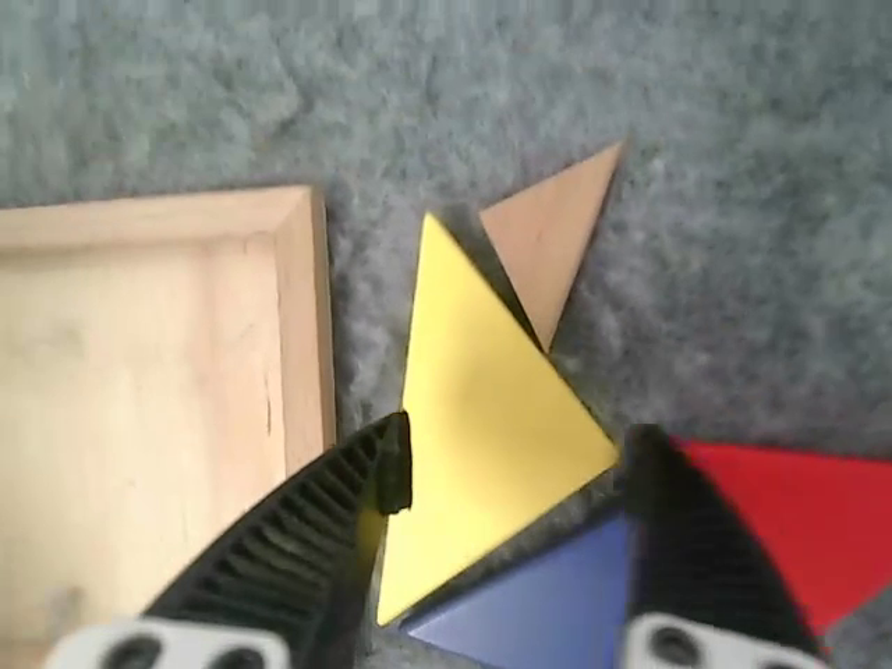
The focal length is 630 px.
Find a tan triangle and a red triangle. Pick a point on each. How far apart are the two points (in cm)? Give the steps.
Tan triangle: at (551, 237), depth: about 13.9 cm
Red triangle: at (781, 524), depth: about 13.3 cm
Difference in the image plane: about 7.8 cm
Depth difference = 13.9 - 13.3 = 0.6 cm
Distance = sqrt(difference in the image plane^2 + depth difference^2) = sqrt(7.8^2 + 0.6^2) = 7.8 cm
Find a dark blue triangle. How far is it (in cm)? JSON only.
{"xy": [545, 606], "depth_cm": 14.1}
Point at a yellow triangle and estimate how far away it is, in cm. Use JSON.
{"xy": [481, 404], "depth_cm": 14.3}
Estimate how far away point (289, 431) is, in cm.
14.7
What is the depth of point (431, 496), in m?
0.145
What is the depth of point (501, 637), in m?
0.142
